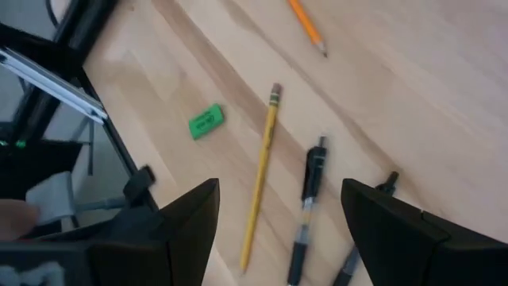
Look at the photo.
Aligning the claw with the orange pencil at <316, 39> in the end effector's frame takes four centimetres right and six centimetres up.
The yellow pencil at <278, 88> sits fifteen centimetres from the gripper's fingertips.
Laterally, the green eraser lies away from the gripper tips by six centimetres left.
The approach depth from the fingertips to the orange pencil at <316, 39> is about fourteen centimetres.
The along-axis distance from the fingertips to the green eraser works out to seventeen centimetres.
